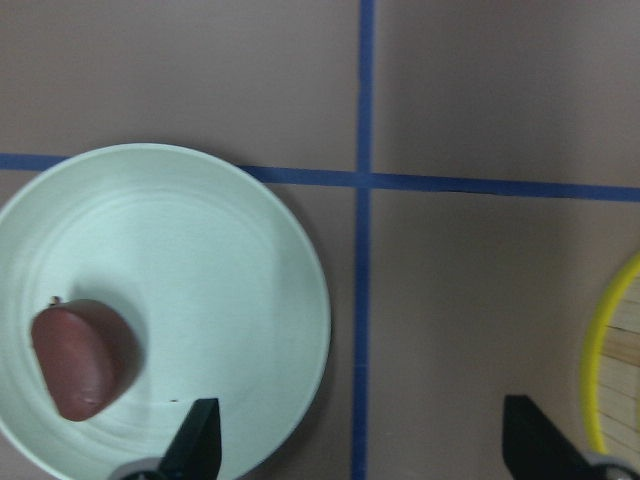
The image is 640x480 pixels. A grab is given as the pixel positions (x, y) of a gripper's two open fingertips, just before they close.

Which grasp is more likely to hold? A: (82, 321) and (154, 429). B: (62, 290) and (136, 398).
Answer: B

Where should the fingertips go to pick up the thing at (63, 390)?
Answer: [[87, 281], [102, 420]]

